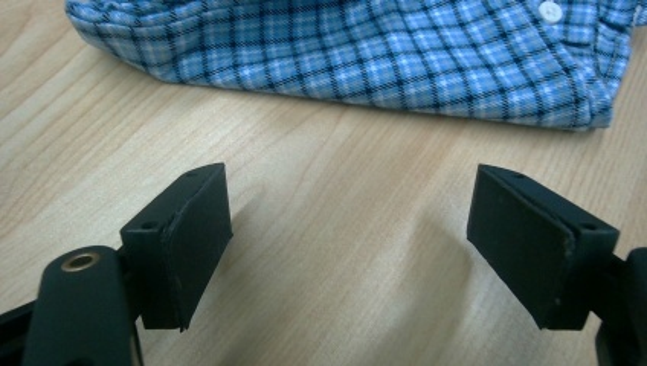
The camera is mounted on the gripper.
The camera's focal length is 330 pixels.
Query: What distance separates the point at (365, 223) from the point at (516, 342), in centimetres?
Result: about 7.1 cm
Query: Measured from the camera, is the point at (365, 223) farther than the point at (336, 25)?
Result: nope
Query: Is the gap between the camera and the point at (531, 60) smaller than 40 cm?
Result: yep
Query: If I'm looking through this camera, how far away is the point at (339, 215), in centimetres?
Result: about 13.7 cm
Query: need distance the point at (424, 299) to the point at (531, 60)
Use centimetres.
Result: about 12.6 cm
